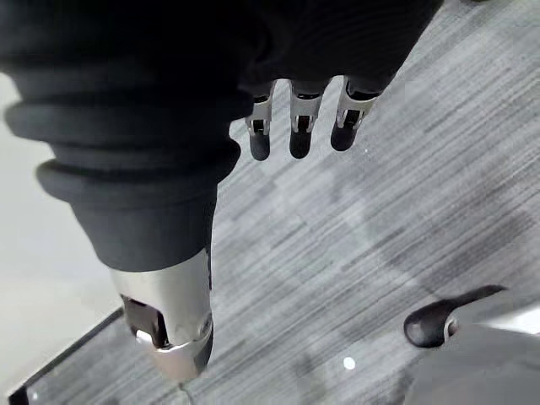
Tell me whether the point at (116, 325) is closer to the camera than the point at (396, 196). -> No
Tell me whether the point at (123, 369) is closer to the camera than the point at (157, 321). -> No
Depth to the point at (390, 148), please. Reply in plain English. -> Roughly 0.579 meters.
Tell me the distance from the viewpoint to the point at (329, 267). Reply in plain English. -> 0.583 meters or so.
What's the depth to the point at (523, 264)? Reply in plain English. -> Its depth is about 0.456 meters.
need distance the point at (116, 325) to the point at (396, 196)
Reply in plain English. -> I'd say 0.855 meters.
